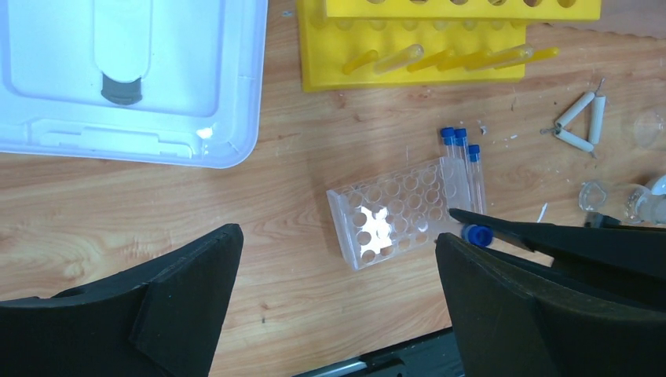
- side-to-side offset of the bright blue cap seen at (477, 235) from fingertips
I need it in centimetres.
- Roughly 8.3 centimetres right.
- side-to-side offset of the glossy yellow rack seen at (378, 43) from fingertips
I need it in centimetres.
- Roughly 3.2 centimetres right.
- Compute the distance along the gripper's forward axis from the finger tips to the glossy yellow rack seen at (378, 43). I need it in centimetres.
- Approx. 22.1 centimetres.
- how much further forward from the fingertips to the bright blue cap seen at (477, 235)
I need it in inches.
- 1.2 inches or so.
